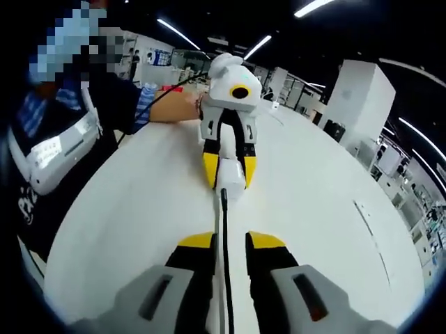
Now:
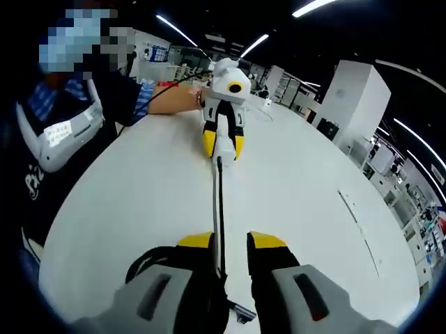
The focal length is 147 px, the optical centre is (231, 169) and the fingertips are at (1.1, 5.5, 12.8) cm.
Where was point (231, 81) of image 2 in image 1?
[233, 83]
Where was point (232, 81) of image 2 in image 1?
[235, 84]
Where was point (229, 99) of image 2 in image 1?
[234, 107]
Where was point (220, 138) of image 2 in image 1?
[225, 161]
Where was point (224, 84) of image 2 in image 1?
[225, 88]
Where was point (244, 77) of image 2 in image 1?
[252, 77]
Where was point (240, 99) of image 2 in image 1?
[249, 106]
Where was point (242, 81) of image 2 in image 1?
[249, 83]
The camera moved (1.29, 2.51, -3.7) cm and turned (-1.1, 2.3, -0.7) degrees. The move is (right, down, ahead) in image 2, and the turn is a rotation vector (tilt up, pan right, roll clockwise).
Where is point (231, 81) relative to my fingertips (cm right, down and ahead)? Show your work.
Same point in image 1: (233, 83)
Lens distortion: too large to triangulate
Estimated depth ≈ 24.5 cm
Right of the camera ≈ -0.1 cm
Down from the camera ≈ -17.0 cm
Offset = (right, down, depth) - fingertips = (-0.1, -17.0, 24.5) - (1.1, 5.5, 12.8) = (-1.2, -22.5, 11.7) cm
If I closed now, would that point be between the fingertips? no
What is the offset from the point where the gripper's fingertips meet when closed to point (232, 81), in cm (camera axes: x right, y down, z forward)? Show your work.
Same point in image 1: (235, 84)
Lens distortion: too large to triangulate
Estimated depth ≈ 24.6 cm
Right of the camera ≈ 0.2 cm
Down from the camera ≈ -16.9 cm
Offset = (right, down, depth) - fingertips = (0.2, -16.9, 24.6) - (1.1, 5.5, 12.8) = (-0.9, -22.4, 11.8) cm
If I closed now, would that point be between the fingertips? no
